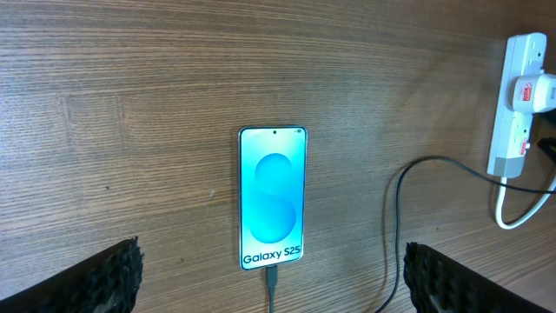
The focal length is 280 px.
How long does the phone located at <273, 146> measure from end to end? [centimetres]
14.3 cm
